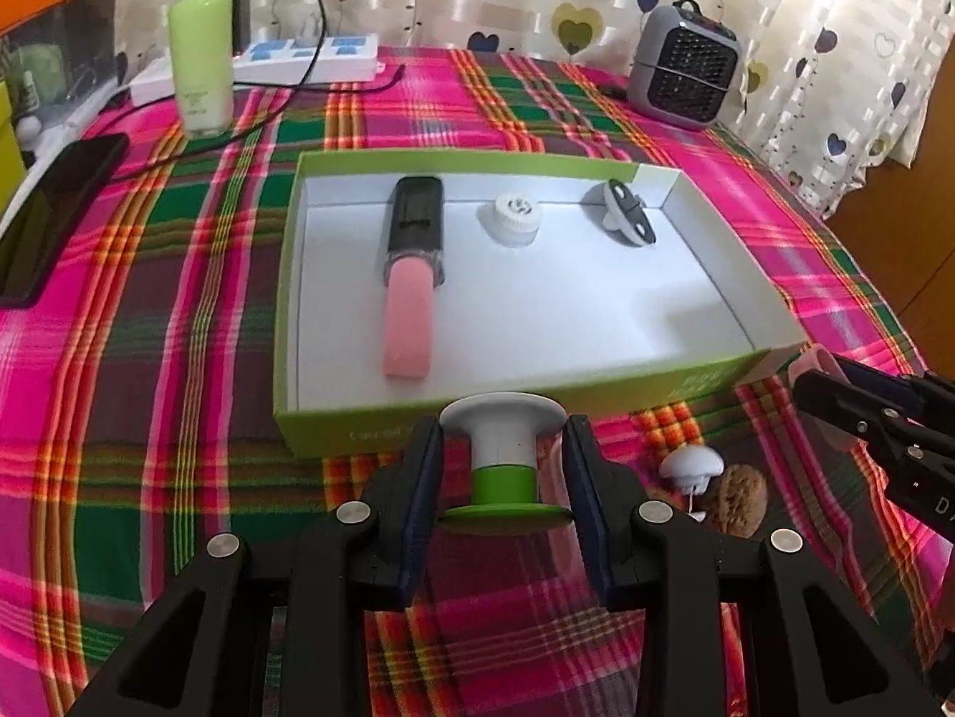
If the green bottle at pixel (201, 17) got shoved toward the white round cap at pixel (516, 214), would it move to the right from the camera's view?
Yes
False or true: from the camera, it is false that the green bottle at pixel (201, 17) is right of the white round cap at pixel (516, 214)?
True
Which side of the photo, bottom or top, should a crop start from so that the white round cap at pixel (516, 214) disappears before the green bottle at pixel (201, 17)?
Bottom
